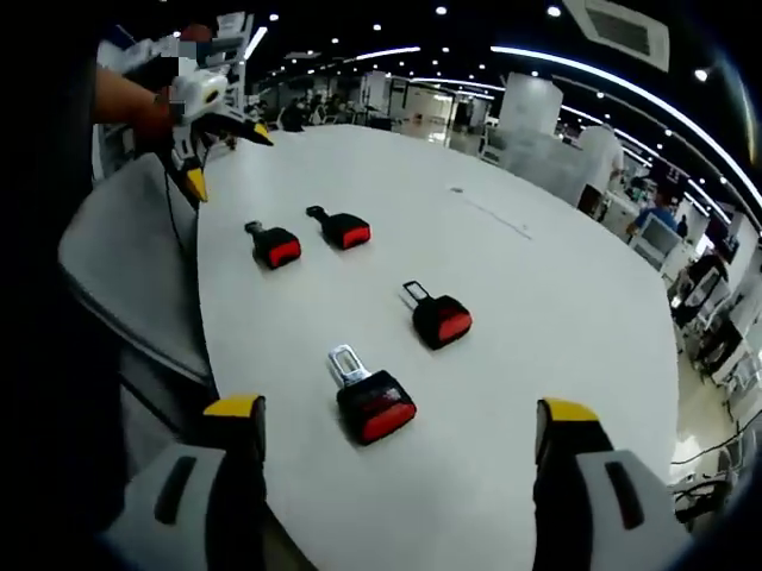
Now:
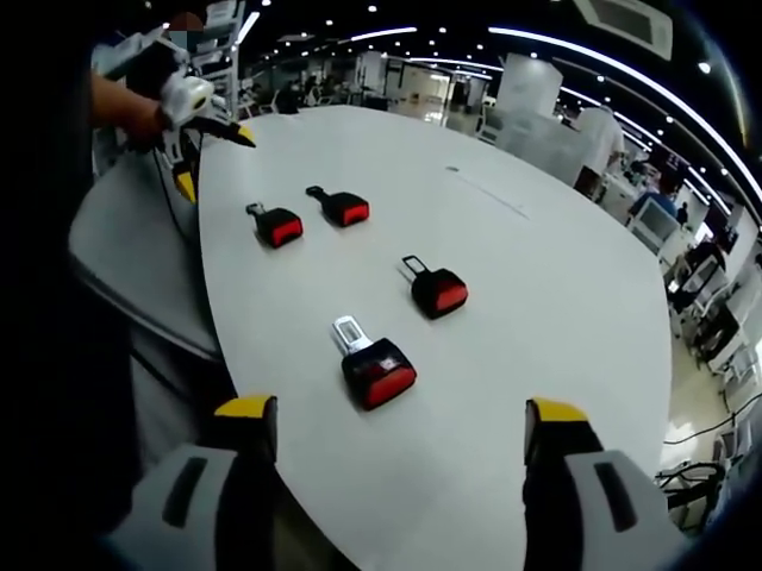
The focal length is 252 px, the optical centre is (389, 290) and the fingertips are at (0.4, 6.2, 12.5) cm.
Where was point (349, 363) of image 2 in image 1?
[345, 396]
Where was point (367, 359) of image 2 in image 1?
[364, 392]
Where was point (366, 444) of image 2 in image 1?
[362, 478]
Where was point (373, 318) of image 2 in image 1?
[372, 348]
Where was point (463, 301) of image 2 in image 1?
[467, 330]
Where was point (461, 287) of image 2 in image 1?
[464, 315]
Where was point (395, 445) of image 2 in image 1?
[395, 479]
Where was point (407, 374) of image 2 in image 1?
[406, 409]
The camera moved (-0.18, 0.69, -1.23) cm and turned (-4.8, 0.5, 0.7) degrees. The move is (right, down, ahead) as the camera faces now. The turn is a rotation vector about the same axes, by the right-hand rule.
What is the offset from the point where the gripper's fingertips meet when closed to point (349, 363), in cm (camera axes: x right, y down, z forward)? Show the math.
Same point in image 1: (345, 396)
Lens distortion: too large to triangulate
Depth ≈ 19.7 cm
Right of the camera ≈ -3.2 cm
Down from the camera ≈ 5.9 cm
Offset = (right, down, depth) - fingertips = (-3.2, 5.9, 19.7) - (0.4, 6.2, 12.5) = (-3.6, -0.3, 7.2) cm
If I closed now, would that point be between the fingertips? no
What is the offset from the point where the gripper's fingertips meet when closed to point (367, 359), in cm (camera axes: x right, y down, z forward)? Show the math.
Same point in image 1: (364, 392)
Lens distortion: too large to triangulate
Depth ≈ 19.8 cm
Right of the camera ≈ -1.8 cm
Down from the camera ≈ 5.6 cm
Offset = (right, down, depth) - fingertips = (-1.8, 5.6, 19.8) - (0.4, 6.2, 12.5) = (-2.2, -0.6, 7.3) cm
If I closed now, would that point be between the fingertips? no
